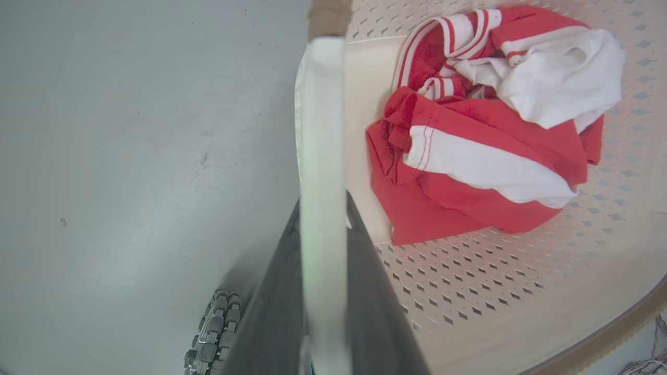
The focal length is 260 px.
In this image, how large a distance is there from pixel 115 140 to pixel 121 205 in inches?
3.50

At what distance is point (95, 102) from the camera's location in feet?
1.12

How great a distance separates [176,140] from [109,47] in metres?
0.17

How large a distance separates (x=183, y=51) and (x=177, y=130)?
11.0cm

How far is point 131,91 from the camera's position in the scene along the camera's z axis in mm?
339

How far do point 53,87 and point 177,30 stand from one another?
19.3cm

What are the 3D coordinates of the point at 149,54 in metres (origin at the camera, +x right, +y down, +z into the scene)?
(-0.252, -0.175, 0.341)

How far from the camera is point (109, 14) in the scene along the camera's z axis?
32.9cm

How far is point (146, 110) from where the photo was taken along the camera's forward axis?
334 mm

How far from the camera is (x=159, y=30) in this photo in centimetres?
34.0

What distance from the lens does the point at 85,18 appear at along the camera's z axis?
0.33 m

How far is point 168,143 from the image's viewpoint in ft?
1.08

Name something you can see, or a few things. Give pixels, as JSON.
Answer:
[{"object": "white loop handle", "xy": [320, 129]}]

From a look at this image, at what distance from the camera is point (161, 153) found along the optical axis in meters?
0.33

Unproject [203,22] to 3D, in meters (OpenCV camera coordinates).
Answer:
(-0.178, -0.219, 0.343)
